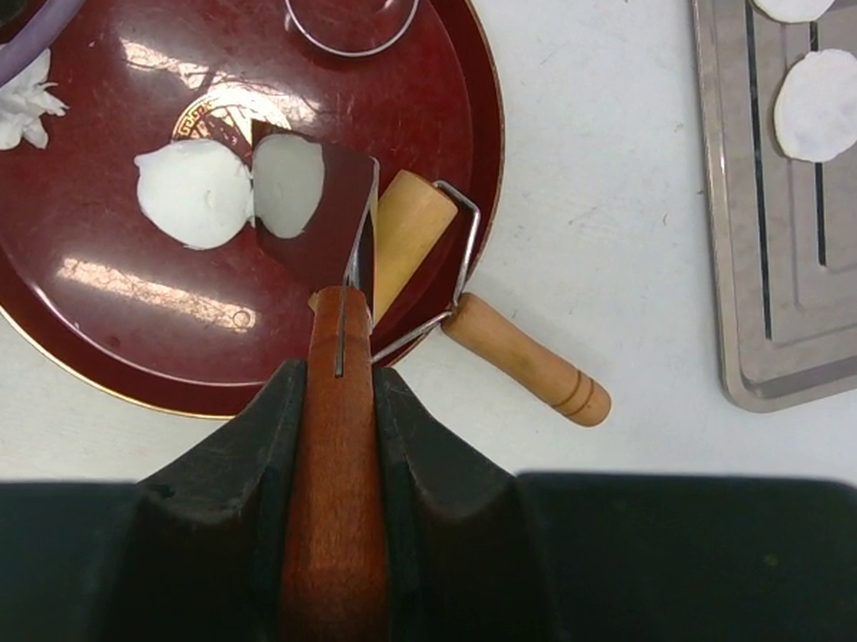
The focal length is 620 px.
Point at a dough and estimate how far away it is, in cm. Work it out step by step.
Position in the image: (824, 102)
Opposite edges: (824, 50), (824, 162)
Span in pixels = 162 − 50 = 112 px
True span ≈ 7.0 cm
Distance = focal length × true span ÷ span in pixels = 620 × 7.0 ÷ 112 = 38.8 cm
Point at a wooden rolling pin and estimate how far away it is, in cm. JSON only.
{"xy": [415, 206], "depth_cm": 33.6}
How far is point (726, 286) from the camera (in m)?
0.41
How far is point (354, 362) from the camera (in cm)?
13.3
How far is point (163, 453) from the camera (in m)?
0.39
